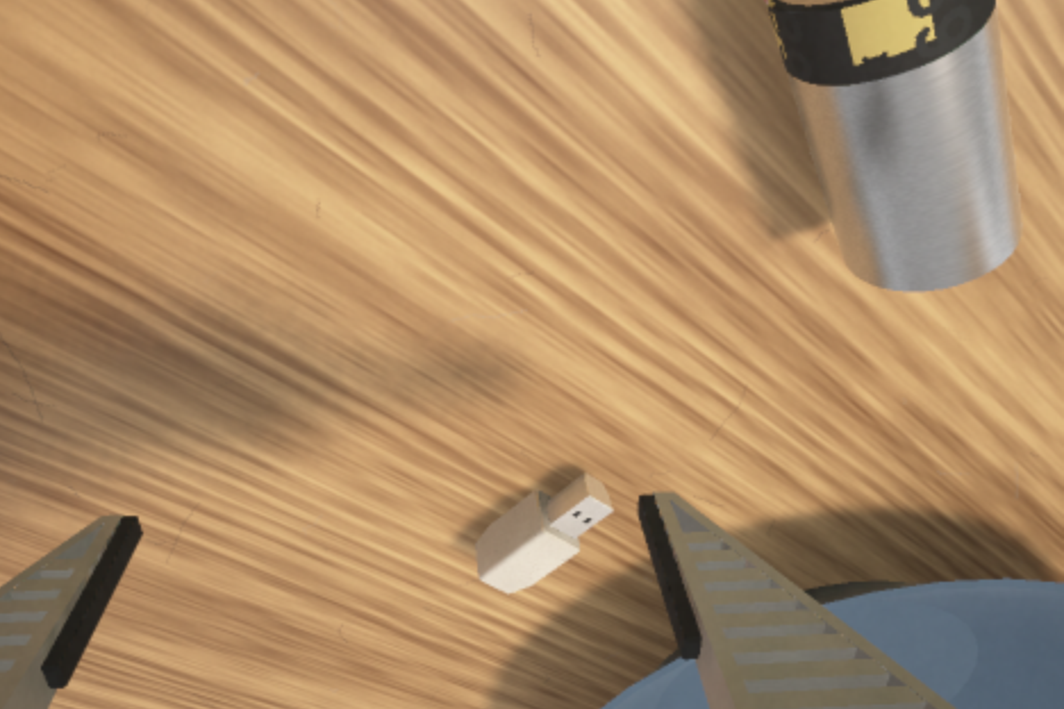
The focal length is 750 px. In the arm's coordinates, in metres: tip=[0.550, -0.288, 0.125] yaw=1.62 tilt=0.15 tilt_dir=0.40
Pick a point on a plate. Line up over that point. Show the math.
Plate: at (928, 632)
Spot straight below the gripper: (393, 373)
Offset right in the picture ≈ 0.145 m
Offset up in the picture ≈ -0.107 m
Picture right, in the arm's axes = (cos(yaw), sin(yaw)) = (cos(1.62), sin(1.62)) = (-0.049, 0.999)
Picture up, in the arm's axes = (-sin(yaw), cos(yaw)) = (-0.999, -0.049)
Move = offset right * picture right + offset up * picture up = 0.145 * (-0.049, 0.999) + (-0.107) * (-0.999, -0.049) = (0.100, 0.150) m
New position = tip + move = (0.550, -0.288) + (0.100, 0.150) = (0.650, -0.138) m
Length of the move = sqrt(0.100^2 + 0.150^2) = 0.180 m
Lined up already (within 0.02 m)? 0.180 >= 0.02, so no
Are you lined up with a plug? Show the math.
Plug: at (539, 535)
Spot straight below the gripper: (393, 373)
Offset right in the picture ≈ 0.029 m
Offset up in the picture ≈ -0.037 m
Picture right, in the arm's axes = (cos(yaw), sin(yaw)) = (cos(1.62), sin(1.62)) = (-0.049, 0.999)
Picture up, in the arm's axes = (-sin(yaw), cos(yaw)) = (-0.999, -0.049)
Move = offset right * picture right + offset up * picture up = 0.029 * (-0.049, 0.999) + (-0.037) * (-0.999, -0.049) = (0.036, 0.031) m
New position = tip + move = (0.550, -0.288) + (0.036, 0.031) = (0.586, -0.257) m
Length of the move = sqrt(0.036^2 + 0.031^2) = 0.048 m
Lined up (within 0.02 m)? 0.048 >= 0.02, so no
